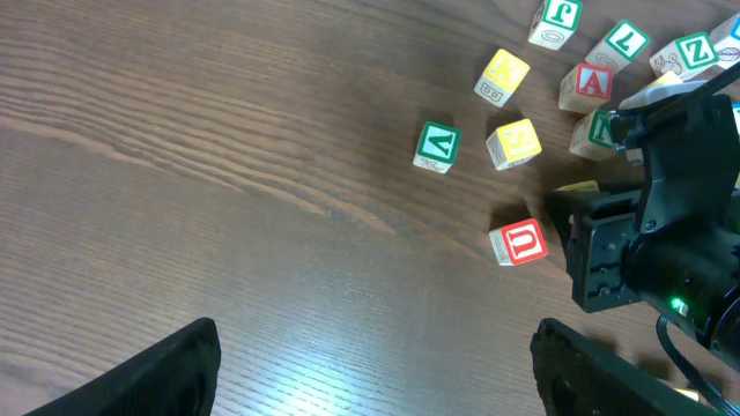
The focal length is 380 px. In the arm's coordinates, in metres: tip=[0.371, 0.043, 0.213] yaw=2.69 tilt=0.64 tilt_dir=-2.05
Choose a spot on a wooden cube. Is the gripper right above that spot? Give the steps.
Wooden cube: pixel (512, 143)
Going straight down, the gripper lands at: (365, 296)
Offset right in the image: about 0.116 m
Offset up in the image: about 0.122 m
Image right, in the arm's axes = (cos(yaw), sin(yaw)) = (cos(2.69), sin(2.69)) = (-0.900, 0.436)
Image up, in the arm's axes = (-sin(yaw), cos(yaw)) = (-0.436, -0.900)
Move = offset right * image right + offset up * image up = 0.116 * (-0.900, 0.436) + 0.122 * (-0.436, -0.900) = (-0.158, -0.059) m
New position = tip + move = (0.371, 0.043) + (-0.158, -0.059) = (0.213, -0.016) m
Length of the move = sqrt((-0.158)^2 + (-0.059)^2) = 0.169 m
Lined up (within 0.02 m)? 0.169 >= 0.02, so no
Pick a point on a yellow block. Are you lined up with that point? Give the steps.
Yellow block: pixel (507, 69)
Going straight down, the gripper lands at: (365, 296)
Offset right in the image: about 0.114 m
Offset up in the image: about 0.186 m
Image right, in the arm's axes = (cos(yaw), sin(yaw)) = (cos(2.69), sin(2.69)) = (-0.900, 0.436)
Image up, in the arm's axes = (-sin(yaw), cos(yaw)) = (-0.436, -0.900)
Move = offset right * image right + offset up * image up = 0.114 * (-0.900, 0.436) + 0.186 * (-0.436, -0.900) = (-0.184, -0.118) m
New position = tip + move = (0.371, 0.043) + (-0.184, -0.118) = (0.187, -0.075) m
Length of the move = sqrt((-0.184)^2 + (-0.118)^2) = 0.219 m
Lined up (within 0.02 m)? 0.219 >= 0.02, so no
